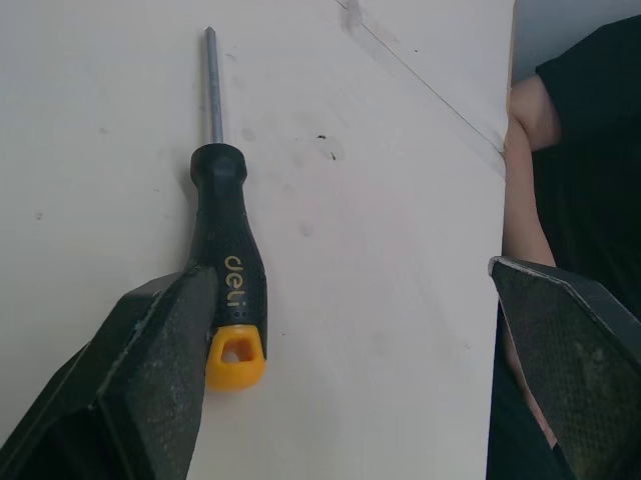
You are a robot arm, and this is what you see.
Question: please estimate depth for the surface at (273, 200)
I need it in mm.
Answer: about 164 mm

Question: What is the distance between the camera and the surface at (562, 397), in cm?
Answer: about 7.1 cm

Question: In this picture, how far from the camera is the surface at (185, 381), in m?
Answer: about 0.073 m

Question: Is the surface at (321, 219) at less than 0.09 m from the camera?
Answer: no

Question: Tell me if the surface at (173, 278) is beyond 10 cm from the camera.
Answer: no

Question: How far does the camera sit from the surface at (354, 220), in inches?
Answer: about 7.3 in

